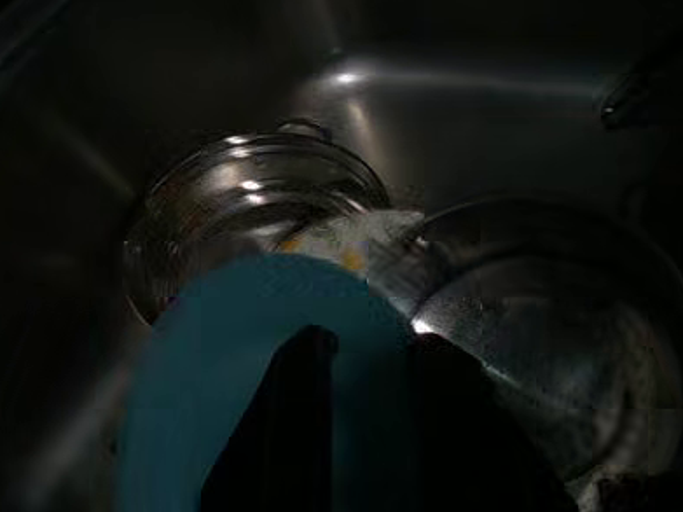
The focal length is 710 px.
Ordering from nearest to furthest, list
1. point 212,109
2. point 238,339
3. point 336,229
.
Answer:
point 238,339 < point 336,229 < point 212,109

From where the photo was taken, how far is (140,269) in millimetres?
391

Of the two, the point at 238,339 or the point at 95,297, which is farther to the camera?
the point at 95,297

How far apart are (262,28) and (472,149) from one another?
154mm

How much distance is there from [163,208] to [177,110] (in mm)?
66

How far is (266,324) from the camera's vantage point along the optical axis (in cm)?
13.2

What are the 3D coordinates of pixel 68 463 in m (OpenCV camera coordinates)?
(-0.161, 0.122, 0.412)

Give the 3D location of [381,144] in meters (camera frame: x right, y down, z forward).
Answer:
(0.027, -0.075, 0.480)

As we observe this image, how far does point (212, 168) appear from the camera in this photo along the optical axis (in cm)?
40.8

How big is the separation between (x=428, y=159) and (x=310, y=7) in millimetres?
128

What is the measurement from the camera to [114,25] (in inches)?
14.35

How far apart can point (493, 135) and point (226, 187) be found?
17.5 centimetres

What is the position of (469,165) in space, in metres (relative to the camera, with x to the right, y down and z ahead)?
(0.080, -0.057, 0.451)

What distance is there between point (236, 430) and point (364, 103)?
1.422ft

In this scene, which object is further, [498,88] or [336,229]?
[498,88]

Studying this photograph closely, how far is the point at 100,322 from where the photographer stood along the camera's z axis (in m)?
0.430

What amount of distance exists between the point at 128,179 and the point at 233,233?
0.073 m

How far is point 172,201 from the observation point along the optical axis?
1.325 ft

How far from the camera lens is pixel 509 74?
469mm

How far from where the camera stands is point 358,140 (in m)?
0.484

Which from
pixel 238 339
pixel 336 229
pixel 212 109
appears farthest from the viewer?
pixel 212 109

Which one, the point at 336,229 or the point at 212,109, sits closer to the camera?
the point at 336,229

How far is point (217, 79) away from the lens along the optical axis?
1.446ft
